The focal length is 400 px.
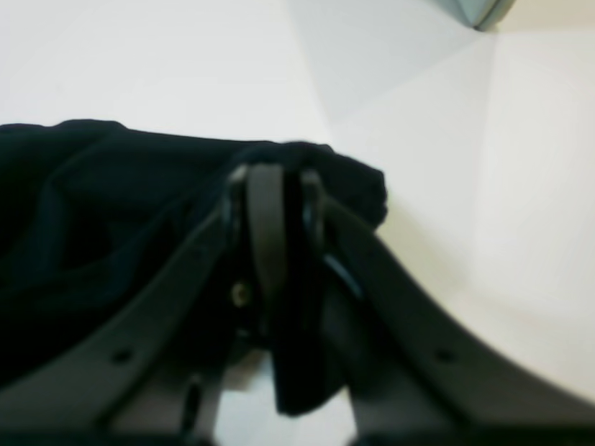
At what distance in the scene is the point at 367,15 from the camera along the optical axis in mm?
364

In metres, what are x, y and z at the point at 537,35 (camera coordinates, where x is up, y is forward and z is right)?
(0.175, 0.372, 0.224)

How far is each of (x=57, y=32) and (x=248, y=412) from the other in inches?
13.59

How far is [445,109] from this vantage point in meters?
0.333

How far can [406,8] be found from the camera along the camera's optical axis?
0.372m

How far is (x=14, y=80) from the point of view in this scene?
31.3 cm

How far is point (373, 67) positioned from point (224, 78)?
129 mm

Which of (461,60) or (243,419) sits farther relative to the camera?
(461,60)

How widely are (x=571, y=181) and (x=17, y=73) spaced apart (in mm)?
457

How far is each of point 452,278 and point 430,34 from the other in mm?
226

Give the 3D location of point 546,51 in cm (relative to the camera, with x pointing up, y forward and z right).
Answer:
(15.8, 36.5, 22.8)

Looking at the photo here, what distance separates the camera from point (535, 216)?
30.5cm

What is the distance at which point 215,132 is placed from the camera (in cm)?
30.9

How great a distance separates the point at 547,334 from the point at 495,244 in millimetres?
69

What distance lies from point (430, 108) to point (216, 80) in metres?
0.180

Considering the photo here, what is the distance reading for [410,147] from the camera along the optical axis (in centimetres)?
31.9

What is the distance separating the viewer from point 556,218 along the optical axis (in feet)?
1.003

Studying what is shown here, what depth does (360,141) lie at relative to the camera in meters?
0.317

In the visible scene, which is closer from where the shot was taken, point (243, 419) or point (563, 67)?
point (243, 419)

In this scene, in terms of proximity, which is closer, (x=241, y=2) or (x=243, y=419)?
(x=243, y=419)

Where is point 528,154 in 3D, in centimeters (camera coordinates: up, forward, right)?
(5.6, 32.4, 18.7)
